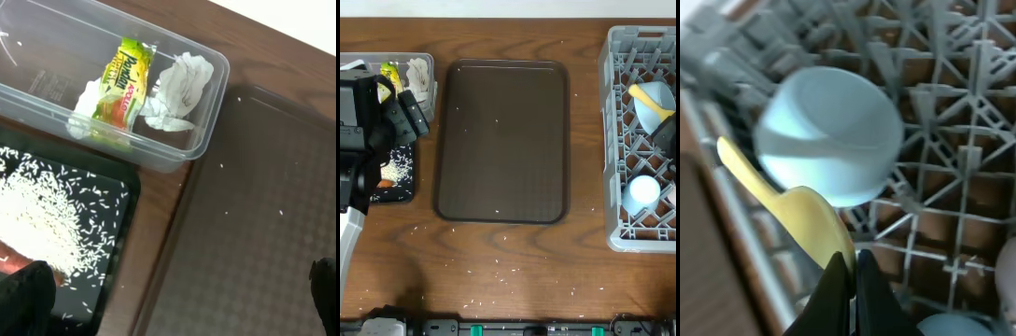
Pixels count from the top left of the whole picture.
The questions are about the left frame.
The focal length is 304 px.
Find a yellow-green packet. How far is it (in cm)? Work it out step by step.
Position in the image: (124, 79)
Opposite edges: (102, 75), (146, 90)
Size in pixels = sqrt((146 - 102)^2 + (90 - 75)^2) = 46 px
True size ≈ 5.3 cm
Depth = focal length * true size / size in pixels = 304 * 5.3 / 46 = 35.0 cm
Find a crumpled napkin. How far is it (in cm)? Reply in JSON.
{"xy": [178, 89], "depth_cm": 35.6}
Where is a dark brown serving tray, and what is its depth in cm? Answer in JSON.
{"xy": [300, 187], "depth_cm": 41.5}
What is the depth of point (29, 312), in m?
0.084
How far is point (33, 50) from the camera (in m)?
0.392
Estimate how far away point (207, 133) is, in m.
0.301
